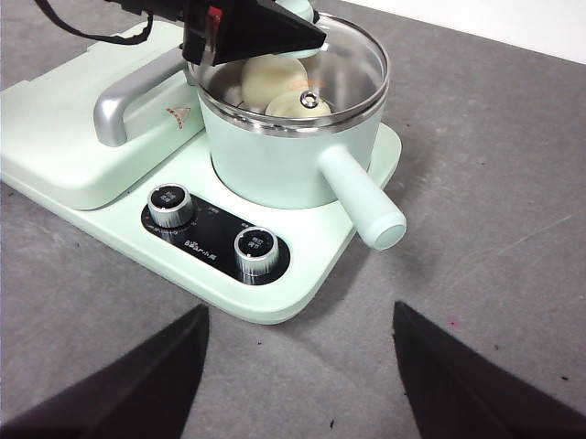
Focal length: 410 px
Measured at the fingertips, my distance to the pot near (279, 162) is 204 mm.
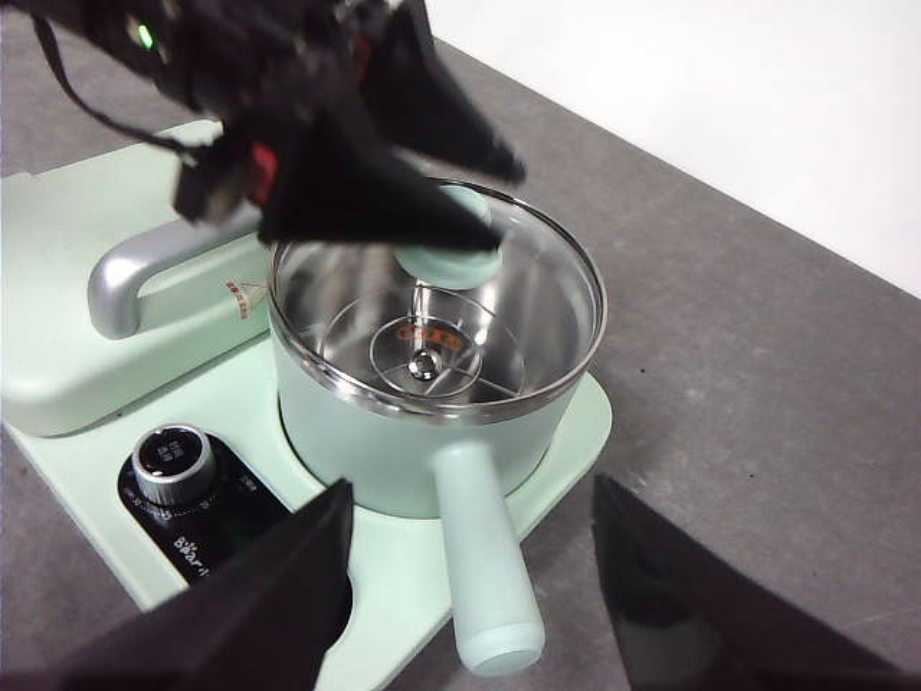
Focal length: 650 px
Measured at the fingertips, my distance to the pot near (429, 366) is 211 mm.
